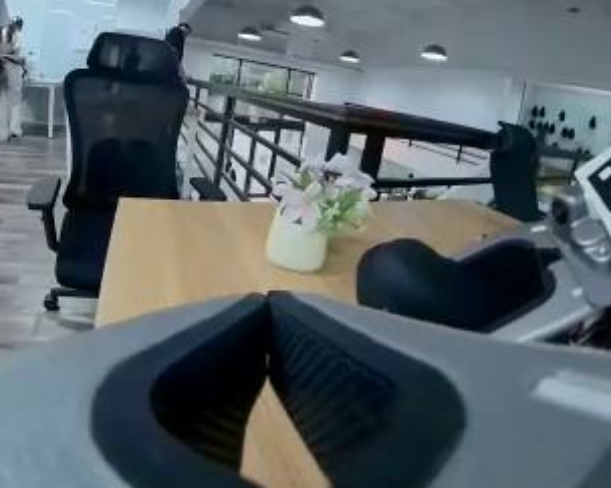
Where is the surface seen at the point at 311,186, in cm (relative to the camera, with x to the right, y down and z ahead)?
(1.0, -8.3, 44.0)

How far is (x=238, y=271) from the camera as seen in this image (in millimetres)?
484

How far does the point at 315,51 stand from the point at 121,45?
603.4 cm

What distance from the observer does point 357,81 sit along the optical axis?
20.077 feet

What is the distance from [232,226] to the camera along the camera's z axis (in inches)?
23.90

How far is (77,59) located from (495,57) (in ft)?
24.296

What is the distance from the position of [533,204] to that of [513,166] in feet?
0.888

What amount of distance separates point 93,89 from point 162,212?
794 millimetres

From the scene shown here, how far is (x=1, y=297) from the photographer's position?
3.570 ft

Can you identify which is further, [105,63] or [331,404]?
[105,63]

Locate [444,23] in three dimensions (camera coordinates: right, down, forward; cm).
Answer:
(306.8, -431.7, 494.5)

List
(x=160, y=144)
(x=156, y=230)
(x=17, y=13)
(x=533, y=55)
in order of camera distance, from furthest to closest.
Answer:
(x=533, y=55), (x=17, y=13), (x=160, y=144), (x=156, y=230)

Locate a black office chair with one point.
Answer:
(121, 140)

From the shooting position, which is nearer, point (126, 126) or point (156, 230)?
point (156, 230)

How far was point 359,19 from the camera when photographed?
516.9 cm

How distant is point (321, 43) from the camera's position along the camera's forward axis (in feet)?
18.490

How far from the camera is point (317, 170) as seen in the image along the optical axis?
544 mm

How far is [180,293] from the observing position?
40.3 centimetres
